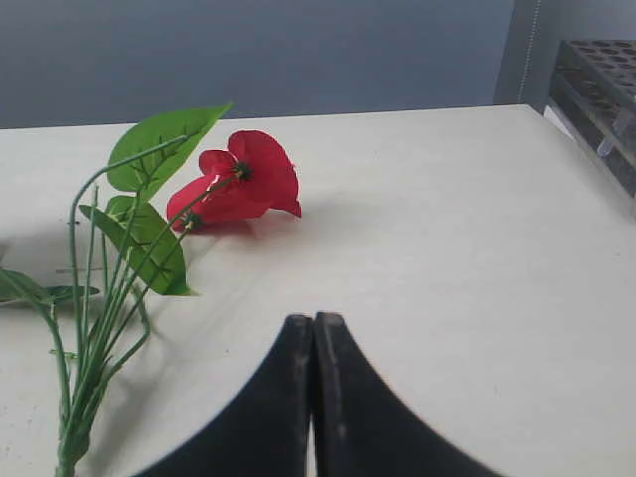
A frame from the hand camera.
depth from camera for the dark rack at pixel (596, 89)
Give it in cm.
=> 52.0
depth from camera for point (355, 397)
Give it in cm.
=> 7.9
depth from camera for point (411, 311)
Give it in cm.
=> 36.0
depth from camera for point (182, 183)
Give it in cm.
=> 52.7
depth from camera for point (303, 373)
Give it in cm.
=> 8.8
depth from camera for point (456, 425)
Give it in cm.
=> 28.2
